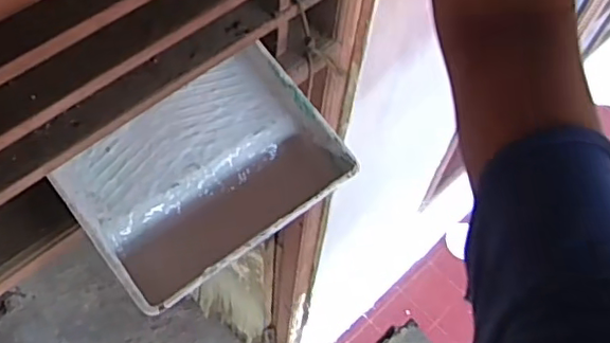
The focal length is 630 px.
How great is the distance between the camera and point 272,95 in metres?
0.765

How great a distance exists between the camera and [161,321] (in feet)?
8.274

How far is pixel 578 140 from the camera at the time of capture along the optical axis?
0.908 ft

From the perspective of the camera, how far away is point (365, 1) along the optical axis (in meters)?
0.798

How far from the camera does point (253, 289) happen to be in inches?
76.88

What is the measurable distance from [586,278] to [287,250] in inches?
50.93

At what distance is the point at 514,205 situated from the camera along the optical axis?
0.898ft

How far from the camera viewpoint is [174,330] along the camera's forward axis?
2.548 meters

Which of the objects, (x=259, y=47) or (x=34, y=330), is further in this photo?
(x=34, y=330)

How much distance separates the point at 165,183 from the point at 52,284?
205.1 centimetres

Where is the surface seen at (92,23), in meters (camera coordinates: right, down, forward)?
(-0.182, -0.127, 0.543)

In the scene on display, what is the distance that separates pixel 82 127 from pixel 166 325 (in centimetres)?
203.9

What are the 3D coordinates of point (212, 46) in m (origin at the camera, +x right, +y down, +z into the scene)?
(-0.104, -0.141, 0.710)

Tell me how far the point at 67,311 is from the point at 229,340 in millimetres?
653

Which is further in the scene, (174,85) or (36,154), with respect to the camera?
(174,85)

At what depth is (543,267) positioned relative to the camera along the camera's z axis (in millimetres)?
265

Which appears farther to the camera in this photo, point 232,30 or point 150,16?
point 232,30

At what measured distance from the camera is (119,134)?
0.710 meters

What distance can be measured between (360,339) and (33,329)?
1.321 metres

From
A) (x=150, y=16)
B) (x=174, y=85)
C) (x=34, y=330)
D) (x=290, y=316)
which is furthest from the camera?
(x=34, y=330)

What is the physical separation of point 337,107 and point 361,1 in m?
0.216

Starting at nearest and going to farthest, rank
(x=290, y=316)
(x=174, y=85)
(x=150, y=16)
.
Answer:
(x=150, y=16) → (x=174, y=85) → (x=290, y=316)

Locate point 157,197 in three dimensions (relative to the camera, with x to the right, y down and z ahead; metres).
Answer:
(-0.164, 0.029, 0.705)
